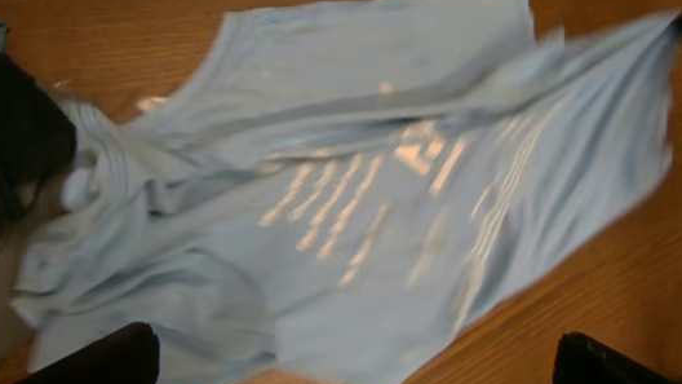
After a 20 cm push forward along its pointing axis, is the end effector still shy of the grey garment located at (390,153)? Format: JSON
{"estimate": true}
For this frame, decide whether the end effector is aligned with the grey garment located at (390,153) to within 4 cm. Format: JSON
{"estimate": false}
